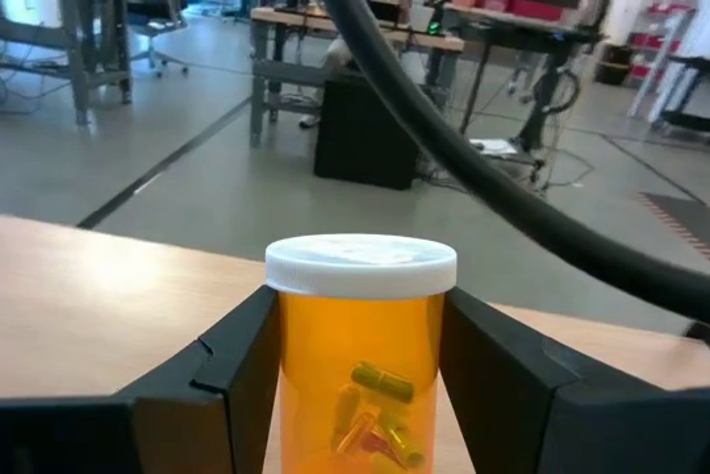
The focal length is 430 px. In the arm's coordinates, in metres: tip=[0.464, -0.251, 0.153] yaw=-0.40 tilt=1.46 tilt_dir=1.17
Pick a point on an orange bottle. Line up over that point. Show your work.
Orange bottle: at (362, 349)
Where the gripper would land: (367, 308)
Offset right in the image ≈ -0.003 m
Offset up in the image ≈ -0.021 m
Image right, in the arm's axes = (cos(yaw), sin(yaw)) = (cos(-0.40), sin(-0.40)) = (0.921, -0.389)
Image up, in the arm's axes = (-sin(yaw), cos(yaw)) = (0.389, 0.921)
Move = offset right × image right + offset up × image up = -0.003 × (0.921, -0.389) + (-0.021) × (0.389, 0.921) = (-0.011, -0.018) m
Goal = tip + move = (0.464, -0.251) + (-0.011, -0.018) = (0.453, -0.269) m
Distance to move = √((-0.011)² + (-0.018)²) = 0.021 m
Lined up before the move (within 0.02 m)? 0.021 ≥ 0.02, so no
